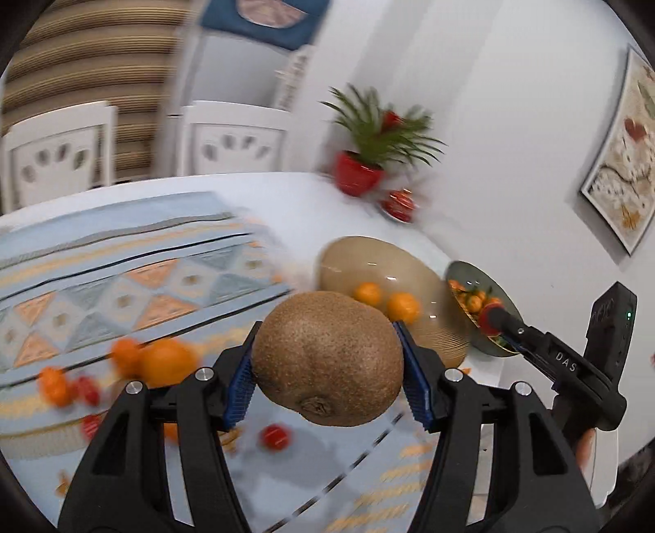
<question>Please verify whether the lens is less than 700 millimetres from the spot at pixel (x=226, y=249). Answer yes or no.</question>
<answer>Yes</answer>
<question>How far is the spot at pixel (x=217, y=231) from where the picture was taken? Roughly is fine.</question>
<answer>381 millimetres</answer>
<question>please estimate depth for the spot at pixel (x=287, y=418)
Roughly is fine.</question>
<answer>223 millimetres</answer>
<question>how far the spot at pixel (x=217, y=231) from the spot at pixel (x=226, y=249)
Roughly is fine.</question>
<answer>43 millimetres</answer>
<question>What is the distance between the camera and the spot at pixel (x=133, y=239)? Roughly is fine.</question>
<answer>293 millimetres</answer>
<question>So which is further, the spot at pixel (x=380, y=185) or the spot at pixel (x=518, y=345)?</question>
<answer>The spot at pixel (x=380, y=185)</answer>
